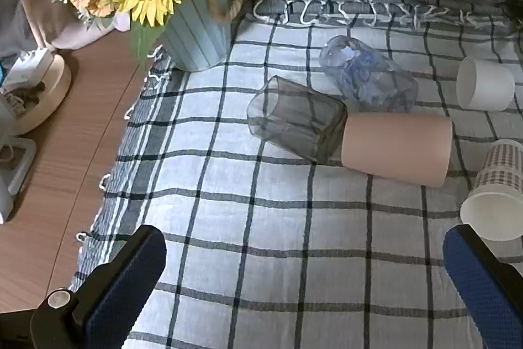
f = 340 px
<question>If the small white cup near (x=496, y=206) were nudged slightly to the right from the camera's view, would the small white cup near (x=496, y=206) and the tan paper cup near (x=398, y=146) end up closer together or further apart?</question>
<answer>further apart</answer>
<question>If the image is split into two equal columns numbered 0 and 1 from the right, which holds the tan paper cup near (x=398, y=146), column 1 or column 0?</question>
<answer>column 0</answer>
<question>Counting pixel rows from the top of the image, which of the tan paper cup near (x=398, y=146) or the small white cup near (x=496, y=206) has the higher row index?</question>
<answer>the small white cup</answer>
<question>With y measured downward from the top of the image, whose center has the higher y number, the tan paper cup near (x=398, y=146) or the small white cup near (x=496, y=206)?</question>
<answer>the small white cup</answer>
